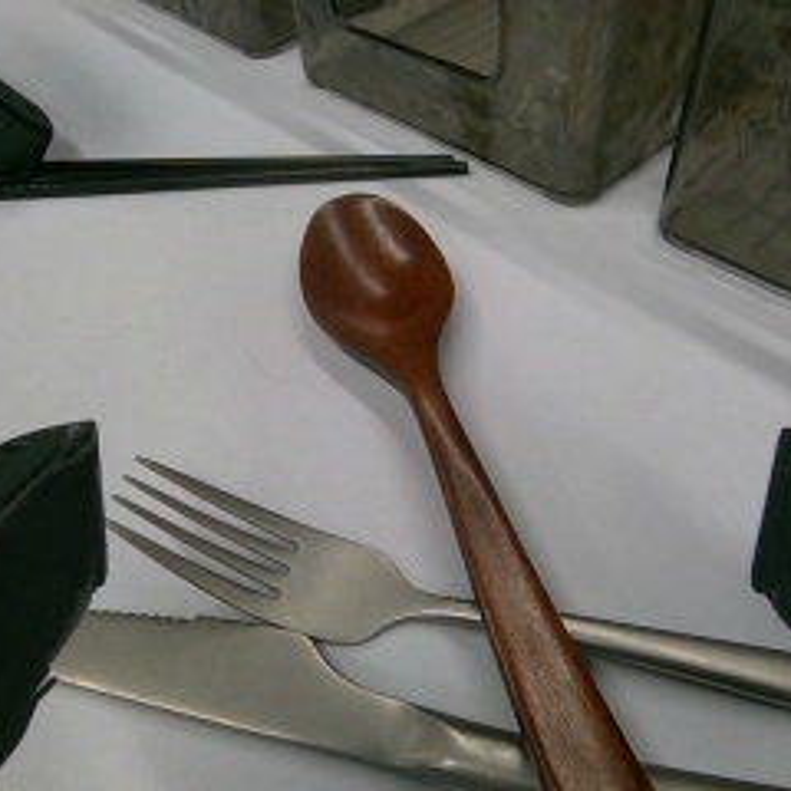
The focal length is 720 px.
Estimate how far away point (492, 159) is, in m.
0.244
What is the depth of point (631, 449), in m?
0.166
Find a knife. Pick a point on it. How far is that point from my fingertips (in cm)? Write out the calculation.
Where the fingertips would meet: pixel (411, 437), depth ≈ 11.2 cm
Knife: pixel (232, 673), depth ≈ 14.2 cm
Forward = object depth - fingertip depth = 14.2 - 11.2 = 3.0 cm
Right of the fingertips ≈ -3.3 cm
Down from the fingertips ≈ 4.9 cm
Distance = √(forward² + right² + down²) = √(3.0² + (-3.3)² + 4.9²) = 6.6 cm
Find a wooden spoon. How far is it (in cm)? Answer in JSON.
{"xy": [377, 281], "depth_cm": 18.9}
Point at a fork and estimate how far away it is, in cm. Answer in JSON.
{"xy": [324, 585], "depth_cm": 15.3}
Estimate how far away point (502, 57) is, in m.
0.216
